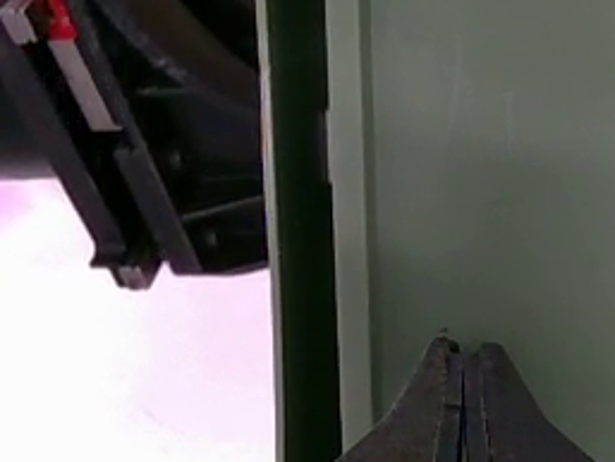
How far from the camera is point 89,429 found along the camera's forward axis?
0.439 m

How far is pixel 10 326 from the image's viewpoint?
44.2 centimetres

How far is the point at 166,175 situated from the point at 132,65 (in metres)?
0.031

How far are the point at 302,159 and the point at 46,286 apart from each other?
0.299 meters

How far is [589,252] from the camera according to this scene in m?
0.141

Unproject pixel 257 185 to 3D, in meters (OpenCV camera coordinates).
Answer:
(-0.013, -0.013, 0.271)

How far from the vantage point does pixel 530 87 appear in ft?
0.458

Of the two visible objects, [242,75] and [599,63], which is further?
[242,75]

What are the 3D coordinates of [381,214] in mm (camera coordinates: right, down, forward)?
(12, -3, 150)

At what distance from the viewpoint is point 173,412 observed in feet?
1.391

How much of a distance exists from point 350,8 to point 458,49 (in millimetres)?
18

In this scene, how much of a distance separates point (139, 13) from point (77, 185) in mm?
55

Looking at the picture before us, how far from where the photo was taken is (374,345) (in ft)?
0.507

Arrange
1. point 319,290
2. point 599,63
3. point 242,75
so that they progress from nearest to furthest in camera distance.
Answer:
point 599,63, point 319,290, point 242,75

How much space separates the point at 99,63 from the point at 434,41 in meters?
0.124

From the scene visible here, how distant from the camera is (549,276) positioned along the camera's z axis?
143 mm

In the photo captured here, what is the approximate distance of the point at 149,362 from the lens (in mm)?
423

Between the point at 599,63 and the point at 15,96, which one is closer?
the point at 599,63

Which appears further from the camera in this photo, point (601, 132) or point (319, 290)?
point (319, 290)

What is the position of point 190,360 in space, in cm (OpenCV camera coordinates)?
(-4.8, 5.5, 41.7)

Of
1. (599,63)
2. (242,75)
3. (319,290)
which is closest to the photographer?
(599,63)

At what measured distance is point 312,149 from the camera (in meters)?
0.157

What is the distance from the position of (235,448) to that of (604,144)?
1.013 ft
